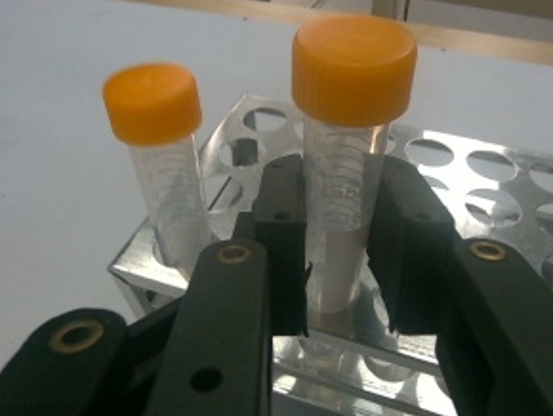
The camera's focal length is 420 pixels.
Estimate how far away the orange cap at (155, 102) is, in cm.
8.9
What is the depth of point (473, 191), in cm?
14.8
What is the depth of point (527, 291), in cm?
6.3
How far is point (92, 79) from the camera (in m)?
0.339
